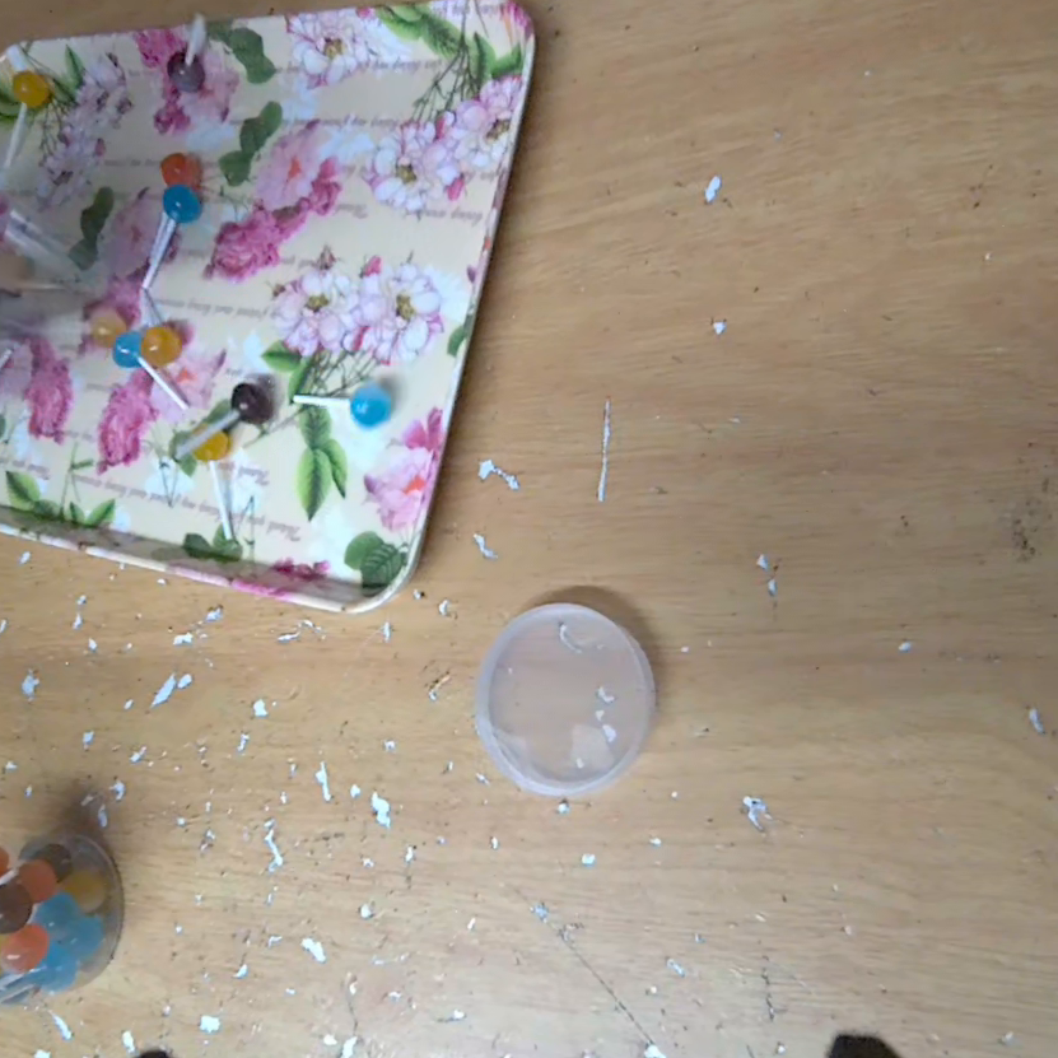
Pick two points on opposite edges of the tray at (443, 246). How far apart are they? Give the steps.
Real span: about 21.6 cm
Edge pixels: (131, 563), (261, 17)
Apparent span = sqrt((261 - 131)^2 + (563 - 17)^2) = 561 px
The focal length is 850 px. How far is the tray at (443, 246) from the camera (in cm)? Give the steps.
Distance from the camera = focal length * real span / apparent span = 850 * 21.6 / 561 = 32.7 cm
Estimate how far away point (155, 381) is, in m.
0.354
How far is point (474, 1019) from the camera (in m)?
0.264
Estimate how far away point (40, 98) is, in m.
0.409
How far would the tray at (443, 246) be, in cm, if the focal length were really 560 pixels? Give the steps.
Distance from the camera = focal length * real span / apparent span = 560 * 21.6 / 561 = 21.6 cm
